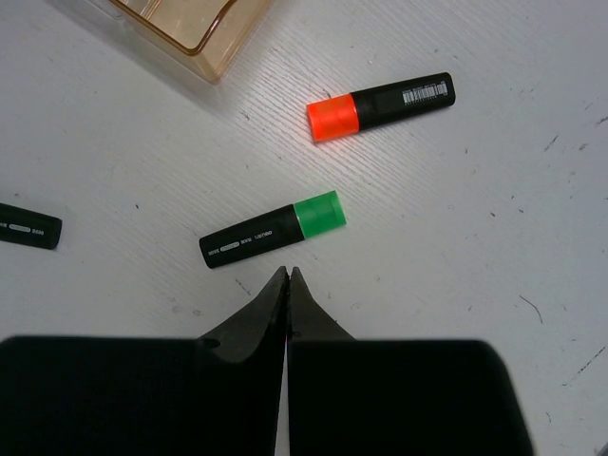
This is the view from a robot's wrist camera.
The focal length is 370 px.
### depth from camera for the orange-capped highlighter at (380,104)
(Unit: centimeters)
It's about 25.5 centimeters away.

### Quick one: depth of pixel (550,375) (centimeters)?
Around 28.7 centimeters.

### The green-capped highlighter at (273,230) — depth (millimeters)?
260 millimeters or so.

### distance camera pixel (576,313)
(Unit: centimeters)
Maybe 28.4 centimeters.

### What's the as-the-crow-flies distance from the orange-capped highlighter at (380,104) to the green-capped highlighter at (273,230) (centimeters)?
Roughly 11.4 centimeters in a straight line.

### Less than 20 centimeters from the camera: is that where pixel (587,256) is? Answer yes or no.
No

